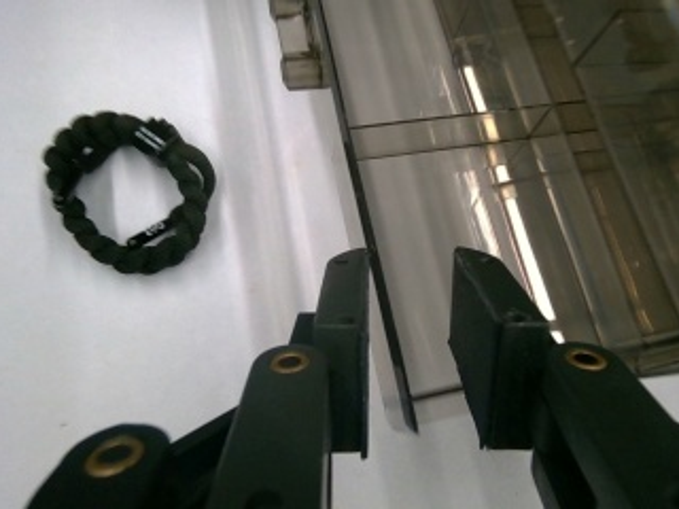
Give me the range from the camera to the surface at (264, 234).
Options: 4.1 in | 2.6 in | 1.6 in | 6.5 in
6.5 in
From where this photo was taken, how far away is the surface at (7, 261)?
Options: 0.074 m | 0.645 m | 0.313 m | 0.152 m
0.152 m
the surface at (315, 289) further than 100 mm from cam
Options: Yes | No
Yes
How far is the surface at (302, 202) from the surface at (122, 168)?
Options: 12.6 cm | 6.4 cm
6.4 cm
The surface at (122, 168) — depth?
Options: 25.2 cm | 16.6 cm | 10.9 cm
16.6 cm
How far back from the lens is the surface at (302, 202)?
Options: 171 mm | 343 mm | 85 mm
171 mm
